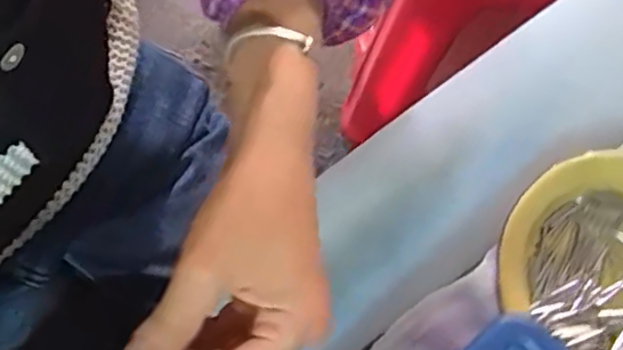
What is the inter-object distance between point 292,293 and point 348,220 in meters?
0.118

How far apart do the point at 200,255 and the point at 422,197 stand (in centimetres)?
15.8

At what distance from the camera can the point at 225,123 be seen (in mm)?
519

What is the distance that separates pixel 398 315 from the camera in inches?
14.57

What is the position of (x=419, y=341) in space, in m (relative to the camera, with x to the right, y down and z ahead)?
(0.060, 0.093, 0.369)

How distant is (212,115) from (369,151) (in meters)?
0.169

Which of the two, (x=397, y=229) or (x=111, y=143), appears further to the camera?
(x=111, y=143)

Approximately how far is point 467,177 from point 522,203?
0.034 m

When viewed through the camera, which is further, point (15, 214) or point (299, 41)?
point (15, 214)

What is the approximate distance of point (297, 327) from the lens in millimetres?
263

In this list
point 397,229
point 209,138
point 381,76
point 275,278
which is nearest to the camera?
point 275,278

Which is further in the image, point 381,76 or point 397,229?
point 381,76

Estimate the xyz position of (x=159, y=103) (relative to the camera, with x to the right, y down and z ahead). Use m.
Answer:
(-0.106, -0.050, 0.478)

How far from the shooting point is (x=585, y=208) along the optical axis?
38.3 centimetres

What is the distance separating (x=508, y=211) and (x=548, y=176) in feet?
0.100

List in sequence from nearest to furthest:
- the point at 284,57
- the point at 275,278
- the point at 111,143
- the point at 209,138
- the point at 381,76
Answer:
the point at 275,278
the point at 284,57
the point at 111,143
the point at 209,138
the point at 381,76

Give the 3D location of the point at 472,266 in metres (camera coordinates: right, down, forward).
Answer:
(0.090, 0.051, 0.369)

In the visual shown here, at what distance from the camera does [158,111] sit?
47.3 cm

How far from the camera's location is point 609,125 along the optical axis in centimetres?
38.6

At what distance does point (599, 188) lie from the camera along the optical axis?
0.383 metres

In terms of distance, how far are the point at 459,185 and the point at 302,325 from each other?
0.155 m

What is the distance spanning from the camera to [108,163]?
45.6 centimetres

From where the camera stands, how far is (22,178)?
0.368 m
